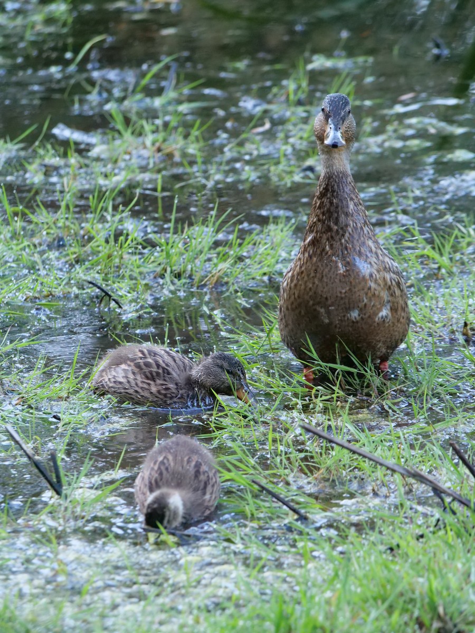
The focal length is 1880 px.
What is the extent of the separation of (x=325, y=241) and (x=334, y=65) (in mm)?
11822

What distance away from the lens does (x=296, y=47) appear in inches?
900

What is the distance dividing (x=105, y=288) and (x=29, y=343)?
194 cm

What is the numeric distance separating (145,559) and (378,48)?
15.9 meters

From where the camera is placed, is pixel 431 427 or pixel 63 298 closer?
pixel 431 427

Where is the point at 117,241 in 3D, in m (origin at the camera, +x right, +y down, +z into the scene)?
(-0.91, -0.57, 14.28)

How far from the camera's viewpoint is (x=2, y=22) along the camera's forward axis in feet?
83.7

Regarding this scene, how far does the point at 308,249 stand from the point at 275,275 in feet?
12.1

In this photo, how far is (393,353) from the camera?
11344 millimetres

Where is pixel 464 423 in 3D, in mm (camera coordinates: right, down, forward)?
(1146, 543, 9508)

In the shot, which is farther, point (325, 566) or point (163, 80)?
point (163, 80)

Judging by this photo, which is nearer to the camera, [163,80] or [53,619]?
[53,619]

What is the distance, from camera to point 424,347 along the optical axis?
11180 millimetres

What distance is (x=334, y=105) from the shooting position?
1056cm

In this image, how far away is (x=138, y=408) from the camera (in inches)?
414

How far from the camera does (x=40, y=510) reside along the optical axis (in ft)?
26.6

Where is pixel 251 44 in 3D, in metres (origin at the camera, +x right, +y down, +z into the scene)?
(0.17, -3.36, 23.25)

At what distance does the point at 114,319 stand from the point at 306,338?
8.78 feet

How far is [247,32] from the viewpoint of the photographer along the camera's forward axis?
24.0 m

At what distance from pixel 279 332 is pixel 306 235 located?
2.17ft

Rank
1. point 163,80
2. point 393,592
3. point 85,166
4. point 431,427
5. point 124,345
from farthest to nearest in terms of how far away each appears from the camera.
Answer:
point 163,80 > point 85,166 > point 124,345 > point 431,427 > point 393,592

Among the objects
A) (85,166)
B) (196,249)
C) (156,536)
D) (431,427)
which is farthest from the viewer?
(85,166)

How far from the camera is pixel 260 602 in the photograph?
258 inches
